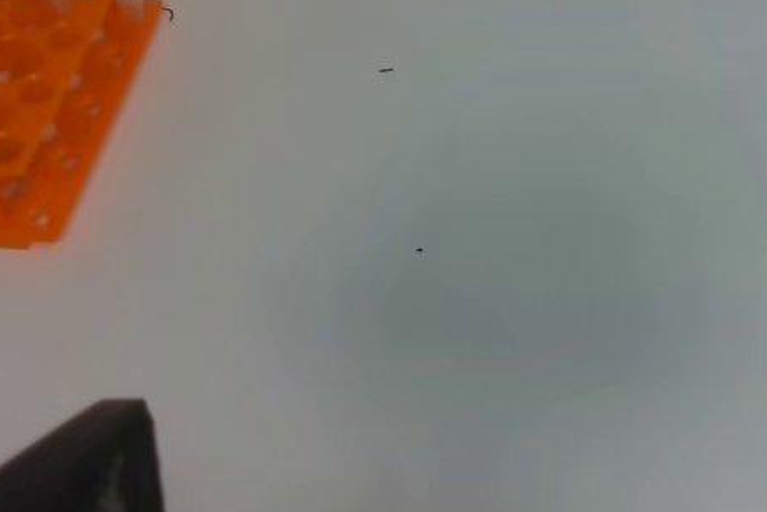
Question: Relative to where the hand is now, is the rack at (x=42, y=80) left or right?
Answer: That's left.

Question: How far does the hand have to reach forward to get level with the rack at (x=42, y=80)?
Answer: 35.4cm forward.

